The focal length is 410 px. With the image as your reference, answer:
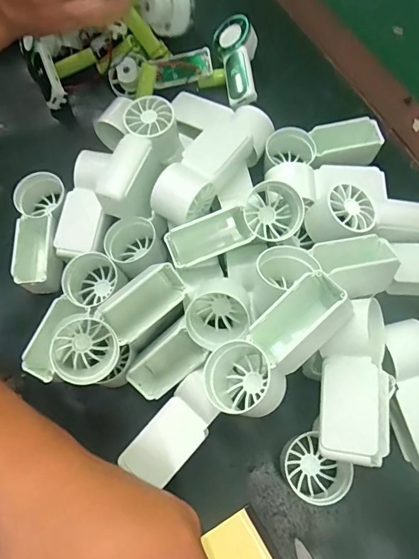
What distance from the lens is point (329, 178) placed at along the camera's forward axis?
0.322 m

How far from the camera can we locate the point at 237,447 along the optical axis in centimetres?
28.1

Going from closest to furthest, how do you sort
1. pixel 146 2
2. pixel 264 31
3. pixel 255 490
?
pixel 255 490
pixel 146 2
pixel 264 31

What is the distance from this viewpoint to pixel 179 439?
0.259m

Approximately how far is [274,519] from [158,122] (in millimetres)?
290

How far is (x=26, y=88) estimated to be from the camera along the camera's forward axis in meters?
0.419

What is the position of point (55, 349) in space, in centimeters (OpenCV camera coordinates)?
(-10.0, 4.6, 26.7)

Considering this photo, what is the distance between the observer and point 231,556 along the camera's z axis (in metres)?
0.261

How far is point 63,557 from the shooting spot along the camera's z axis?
0.519 feet

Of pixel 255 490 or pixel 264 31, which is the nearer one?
pixel 255 490

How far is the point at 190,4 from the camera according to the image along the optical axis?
31.6 centimetres

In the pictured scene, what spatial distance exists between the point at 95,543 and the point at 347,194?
248 millimetres

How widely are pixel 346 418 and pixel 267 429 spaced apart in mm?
71

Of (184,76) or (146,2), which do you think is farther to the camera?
(184,76)

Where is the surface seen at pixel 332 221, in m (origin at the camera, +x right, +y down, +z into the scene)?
(0.084, -0.039, 0.280)

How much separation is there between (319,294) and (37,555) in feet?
0.600

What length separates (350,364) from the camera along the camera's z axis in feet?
0.770

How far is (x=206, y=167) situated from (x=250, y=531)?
0.836ft

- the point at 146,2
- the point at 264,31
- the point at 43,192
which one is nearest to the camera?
the point at 146,2

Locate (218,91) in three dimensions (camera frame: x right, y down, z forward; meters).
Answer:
(0.008, -0.181, 0.396)

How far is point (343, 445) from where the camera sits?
22.2 centimetres

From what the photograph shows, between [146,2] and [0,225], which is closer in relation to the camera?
[146,2]

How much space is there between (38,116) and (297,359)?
33.1cm
